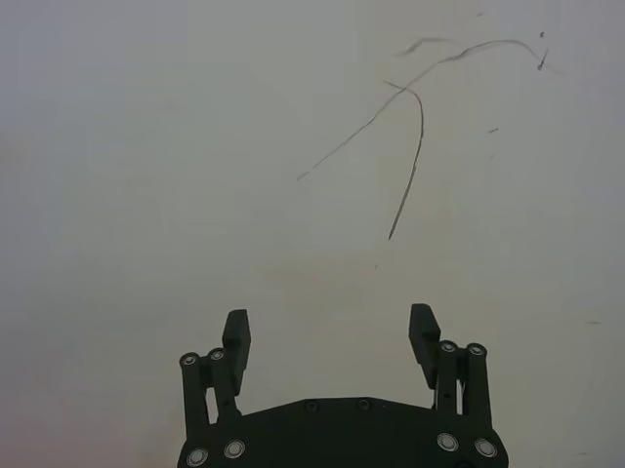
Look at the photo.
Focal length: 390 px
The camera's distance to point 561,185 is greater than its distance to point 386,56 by 3.8 cm.
